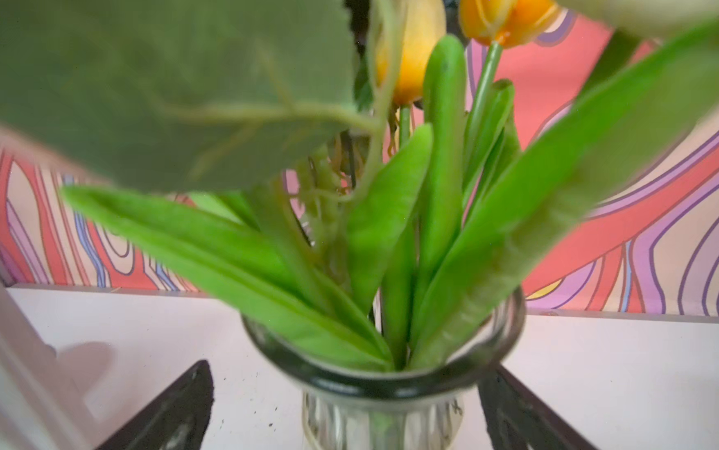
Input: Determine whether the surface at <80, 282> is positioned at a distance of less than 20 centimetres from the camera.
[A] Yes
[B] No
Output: [B]
